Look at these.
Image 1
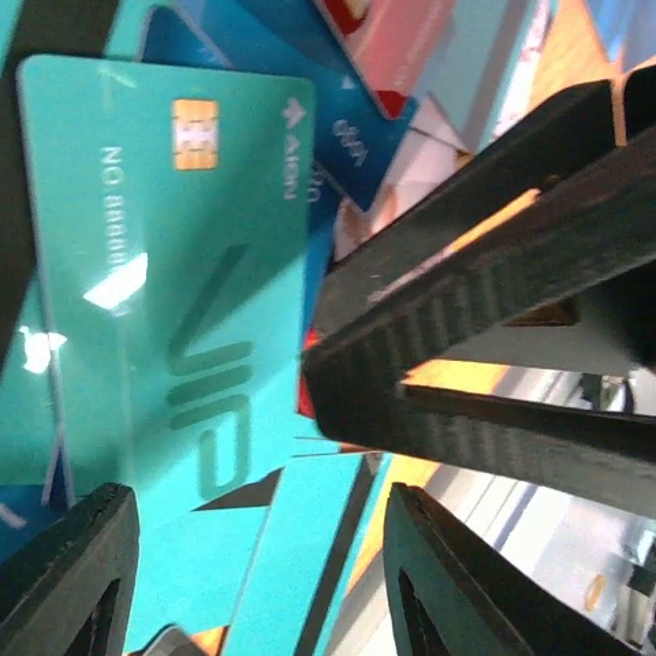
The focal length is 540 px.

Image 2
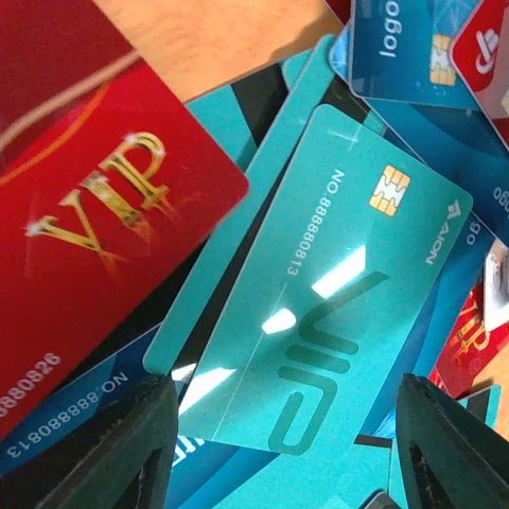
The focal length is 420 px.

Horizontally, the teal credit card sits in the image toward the right.
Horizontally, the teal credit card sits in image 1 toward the left.
